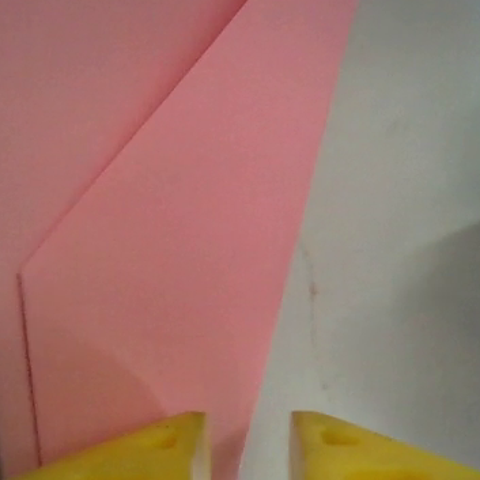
Q: What is the remaining forward travel for the fingers to reach the pink sheet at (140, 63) (metres)? Roughly is fine. Answer in JSON.
A: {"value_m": 0.02}
Q: Exercise: find the lateral displacement from the fingertips to the pink sheet. Use metres. Roughly is fine. Answer in JSON. Use signs: + is right.
A: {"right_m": -0.02}
Q: camera image wise should i go up or down to be aiming at the pink sheet
Answer in JSON.
A: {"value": "up"}
